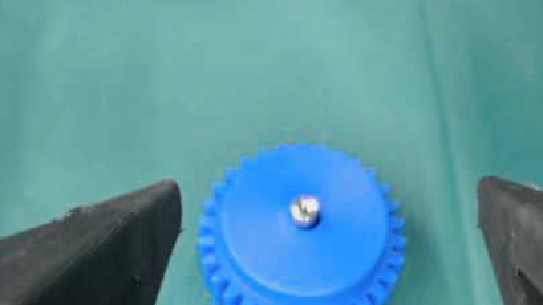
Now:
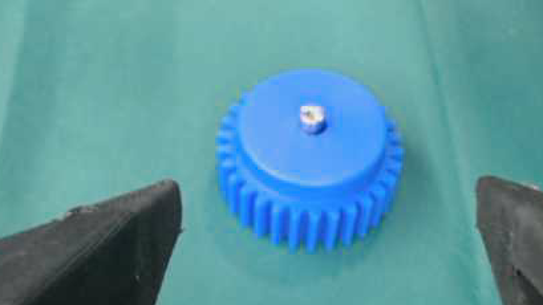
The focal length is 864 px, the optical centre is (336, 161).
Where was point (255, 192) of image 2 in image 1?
[241, 296]
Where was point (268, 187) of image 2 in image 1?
[256, 292]
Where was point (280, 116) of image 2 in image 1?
[270, 206]
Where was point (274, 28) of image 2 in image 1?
[265, 69]
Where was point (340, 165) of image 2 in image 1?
[336, 267]
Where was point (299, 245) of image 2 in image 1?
out of view
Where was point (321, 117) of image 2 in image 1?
[316, 210]
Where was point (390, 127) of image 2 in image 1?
[393, 211]
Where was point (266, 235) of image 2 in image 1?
out of view
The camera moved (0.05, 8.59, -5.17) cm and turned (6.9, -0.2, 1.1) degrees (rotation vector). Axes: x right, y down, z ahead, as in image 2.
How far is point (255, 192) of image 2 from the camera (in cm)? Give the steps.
Match in image 1: (241, 296)
Lens distortion: small
Corrected for the turn = (241, 296) rotated by (-6.9, 0.2, -1.1) degrees = (245, 407)
Shift in y = 407 − 192 = 215 px
Pixels from centre = 407 − 161 = 246 px
Depth = (focal length × move down − pixels from centre × move ahead) ÷ shift = (864 × 8.59 − 246 × (-5.17)) ÷ 215 = (7421.76 − (-1271.82)) ÷ 215 = 8693.58 ÷ 215 = 40.4 cm
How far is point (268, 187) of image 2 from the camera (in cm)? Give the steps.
Match in image 1: (256, 292)
Lens distortion: small
Corrected for the turn = (256, 292) rotated by (-6.9, 0.2, -1.1) degrees = (261, 402)
Shift in y = 402 − 187 = 215 px
Pixels from centre = 402 − 161 = 241 px
Depth = (focal length × move down − pixels from centre × move ahead) ÷ shift = (864 × 8.59 − 241 × (-5.17)) ÷ 215 = (7421.76 − (-1245.97)) ÷ 215 = 8667.73 ÷ 215 = 40.3 cm
